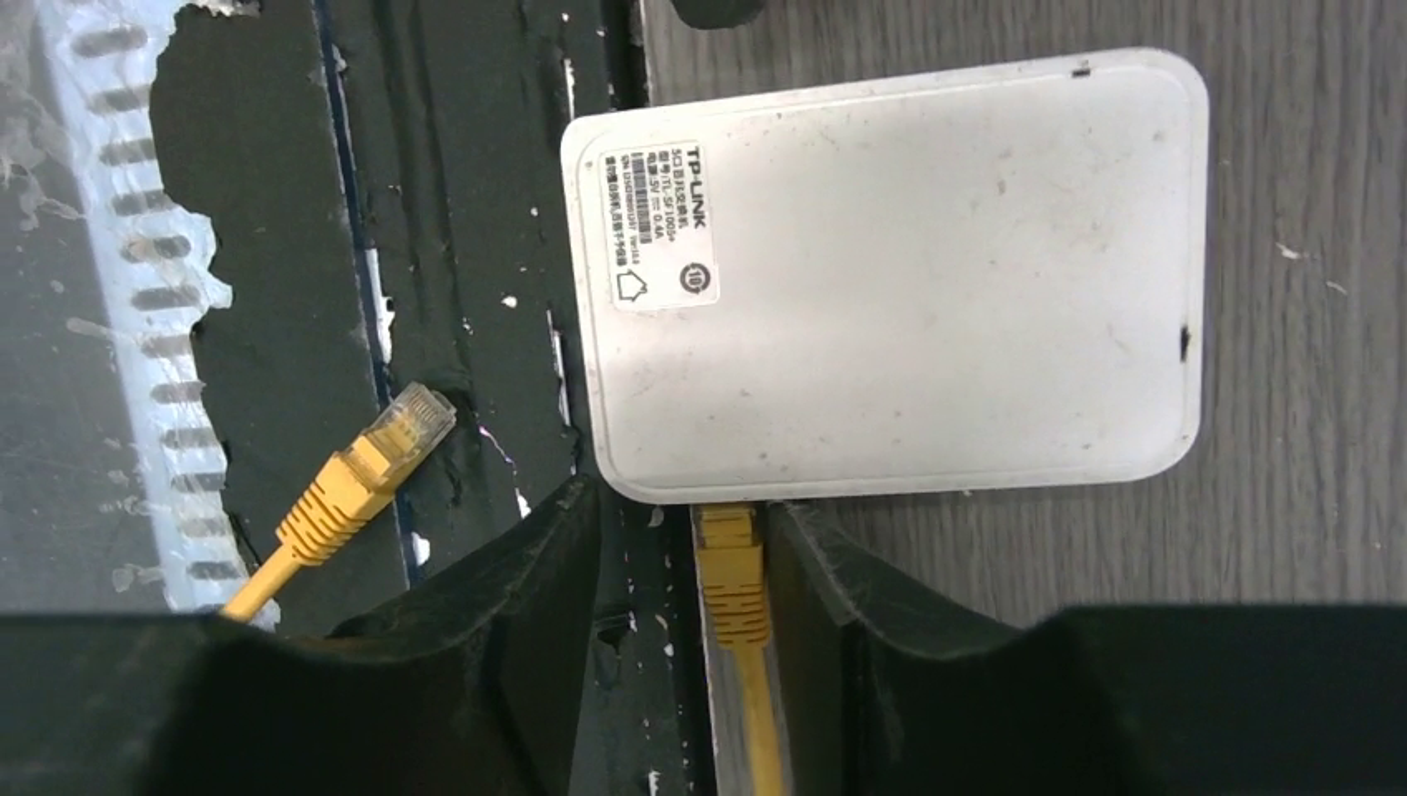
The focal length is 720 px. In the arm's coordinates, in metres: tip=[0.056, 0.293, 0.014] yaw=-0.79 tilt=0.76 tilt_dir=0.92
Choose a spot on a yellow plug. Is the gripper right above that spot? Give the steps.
Yellow plug: pixel (359, 480)
Going straight down, the gripper lands at: (680, 493)
Offset right in the picture ≈ -0.069 m
Offset up in the picture ≈ 0.002 m
Picture right, in the arm's axes = (cos(yaw), sin(yaw)) = (cos(-0.79), sin(-0.79)) = (0.704, -0.710)
Picture up, in the arm's axes = (-sin(yaw), cos(yaw)) = (0.710, 0.704)
Move = offset right × picture right + offset up × picture up = -0.069 × (0.704, -0.710) + 0.002 × (0.710, 0.704) = (-0.047, 0.050) m
Target = tip + move = (0.056, 0.293) + (-0.047, 0.050) = (0.009, 0.343) m
Distance to move = √((-0.047)² + 0.050²) = 0.069 m
Lined up (within 0.02 m)? 0.069 ≥ 0.02, so no
